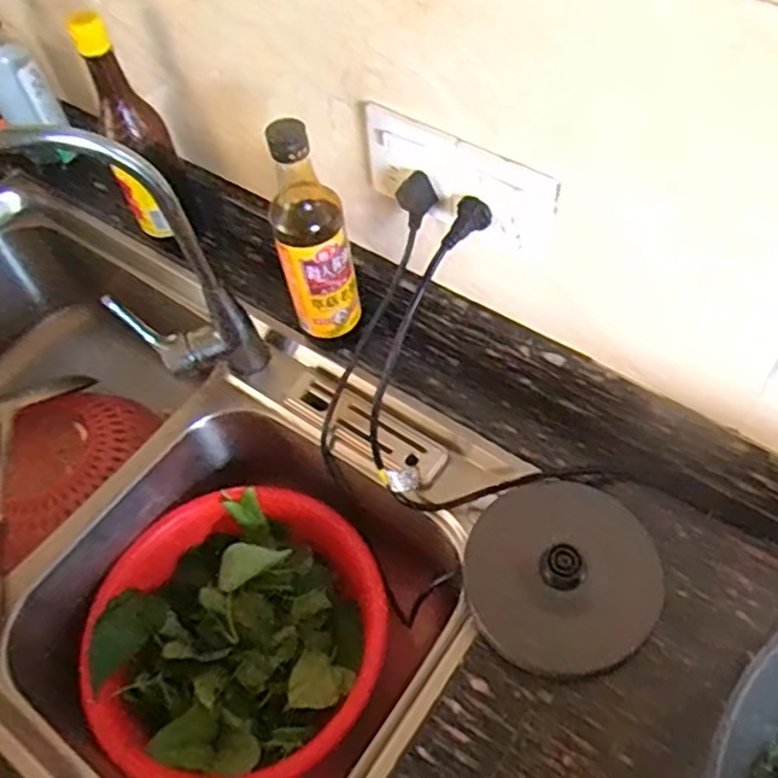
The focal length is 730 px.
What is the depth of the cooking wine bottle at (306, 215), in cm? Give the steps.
Edge pixels: (287, 117), (331, 340)
True span ≈ 20.3 cm
Span in the image = √((331 − 287)² + (340 − 117)²) = 227 px
Distance = focal length × true span / span in the image = 730 × 20.3 / 227 = 65.3 cm
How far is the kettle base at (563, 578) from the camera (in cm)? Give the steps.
Edge pixels: (463, 578), (665, 578)
True span ≈ 16.2 cm
Span in the image = 665 − 463 = 202 px
Distance = focal length × true span / span in the image = 730 × 16.2 / 202 = 58.5 cm
